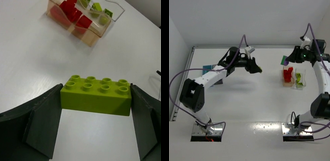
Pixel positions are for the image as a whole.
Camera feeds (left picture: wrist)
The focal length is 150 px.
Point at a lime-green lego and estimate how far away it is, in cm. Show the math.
Position in the image: (96, 96)
Edges: (60, 91), (131, 98)
Apparent span = sqrt((131 - 60)^2 + (98 - 91)^2) = 71 px
Real span: about 6.3 cm
Depth = focal length * real span / apparent span = 150 * 6.3 / 71 = 13.3 cm
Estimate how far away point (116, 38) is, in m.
0.504
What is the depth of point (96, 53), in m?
0.444
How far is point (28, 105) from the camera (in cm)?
9.2
